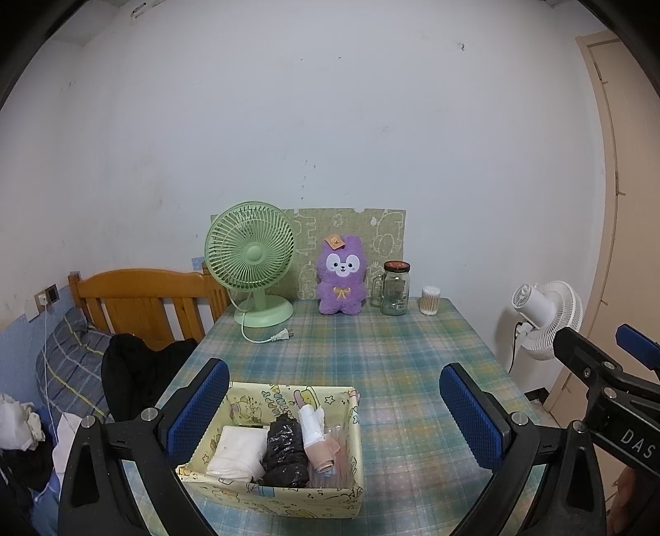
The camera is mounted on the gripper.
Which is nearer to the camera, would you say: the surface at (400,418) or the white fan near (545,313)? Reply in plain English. It's the surface at (400,418).
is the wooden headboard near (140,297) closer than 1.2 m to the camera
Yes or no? yes
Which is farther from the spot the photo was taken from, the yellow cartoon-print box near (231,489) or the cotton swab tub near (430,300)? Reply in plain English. I'd go with the cotton swab tub.
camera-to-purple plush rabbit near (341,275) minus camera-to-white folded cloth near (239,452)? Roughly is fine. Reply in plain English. Roughly 0.44 m farther from the camera.
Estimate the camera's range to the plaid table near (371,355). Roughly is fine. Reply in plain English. Somewhere near 0.53 m.
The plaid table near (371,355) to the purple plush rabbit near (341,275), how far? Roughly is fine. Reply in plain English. Close to 0.24 m.
